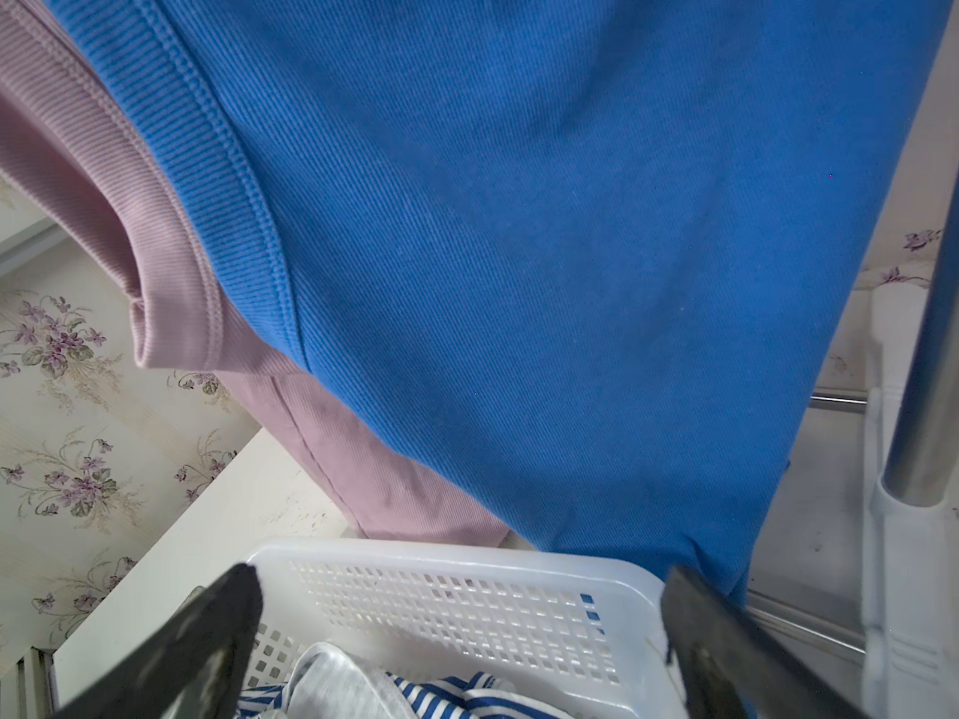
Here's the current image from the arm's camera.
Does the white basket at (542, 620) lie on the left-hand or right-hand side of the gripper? right
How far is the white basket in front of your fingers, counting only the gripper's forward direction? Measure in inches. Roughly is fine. 3 in
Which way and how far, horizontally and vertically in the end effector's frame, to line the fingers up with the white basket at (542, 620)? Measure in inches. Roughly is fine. 2 in to the right, then 6 in down
